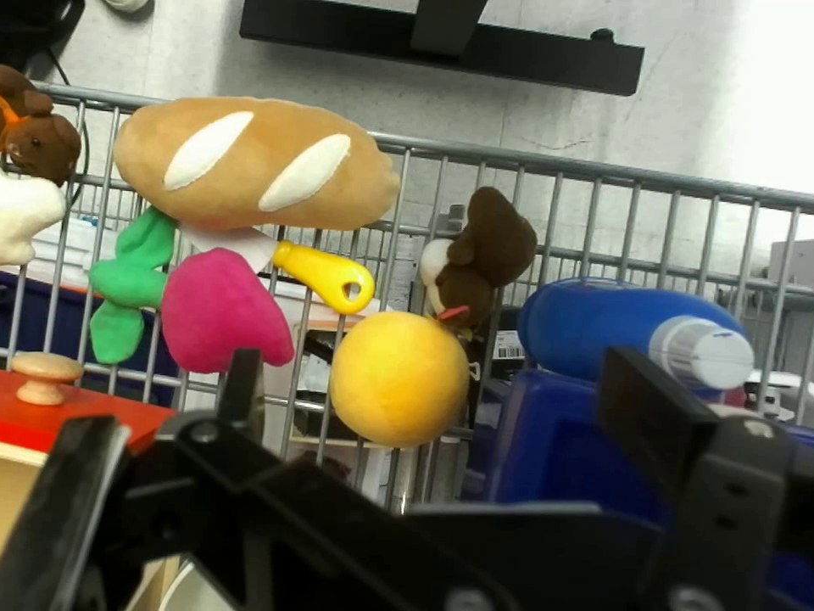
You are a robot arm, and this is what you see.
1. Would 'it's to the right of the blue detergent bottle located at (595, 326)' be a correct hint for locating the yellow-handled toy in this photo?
no
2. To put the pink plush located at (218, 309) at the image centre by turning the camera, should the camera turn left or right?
left
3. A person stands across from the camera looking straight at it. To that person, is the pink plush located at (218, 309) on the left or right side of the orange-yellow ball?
right
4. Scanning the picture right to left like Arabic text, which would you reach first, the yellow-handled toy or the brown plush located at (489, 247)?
the brown plush
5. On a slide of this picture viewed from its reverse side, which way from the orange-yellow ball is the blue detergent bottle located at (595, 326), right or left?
left
